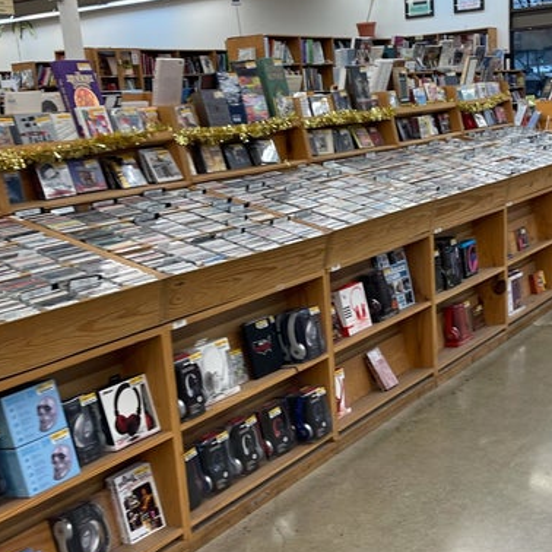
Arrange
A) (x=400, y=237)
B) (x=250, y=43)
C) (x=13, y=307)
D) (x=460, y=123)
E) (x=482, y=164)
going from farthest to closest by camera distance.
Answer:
(x=250, y=43), (x=460, y=123), (x=482, y=164), (x=400, y=237), (x=13, y=307)

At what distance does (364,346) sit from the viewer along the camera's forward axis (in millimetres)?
4702

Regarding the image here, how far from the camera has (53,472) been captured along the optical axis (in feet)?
9.19

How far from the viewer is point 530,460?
12.8ft

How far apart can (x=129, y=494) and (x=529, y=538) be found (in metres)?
1.60

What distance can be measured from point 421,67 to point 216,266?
7.75 metres

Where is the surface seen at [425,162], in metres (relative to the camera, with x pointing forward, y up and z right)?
(5.60, 0.77, 1.02)

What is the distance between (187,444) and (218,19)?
16.0 meters

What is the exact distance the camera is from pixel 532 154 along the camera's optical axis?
652cm

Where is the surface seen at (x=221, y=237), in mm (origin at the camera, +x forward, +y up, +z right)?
(3599, 166, -236)

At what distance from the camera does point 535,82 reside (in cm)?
1506

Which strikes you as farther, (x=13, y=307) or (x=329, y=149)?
(x=329, y=149)

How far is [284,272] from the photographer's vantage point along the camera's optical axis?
3.74 metres

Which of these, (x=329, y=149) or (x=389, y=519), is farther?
(x=329, y=149)

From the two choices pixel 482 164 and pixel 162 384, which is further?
pixel 482 164

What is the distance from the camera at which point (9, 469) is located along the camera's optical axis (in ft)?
8.95

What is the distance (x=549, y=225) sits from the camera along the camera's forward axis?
6573 millimetres

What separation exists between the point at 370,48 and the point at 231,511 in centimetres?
1031

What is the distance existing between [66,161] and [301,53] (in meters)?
9.45

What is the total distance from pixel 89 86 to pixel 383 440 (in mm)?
2297

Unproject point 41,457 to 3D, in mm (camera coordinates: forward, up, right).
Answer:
(2764, -611, -785)

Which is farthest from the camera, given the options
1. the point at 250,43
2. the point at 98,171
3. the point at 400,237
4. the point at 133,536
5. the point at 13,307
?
the point at 250,43

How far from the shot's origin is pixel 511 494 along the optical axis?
3.59 metres
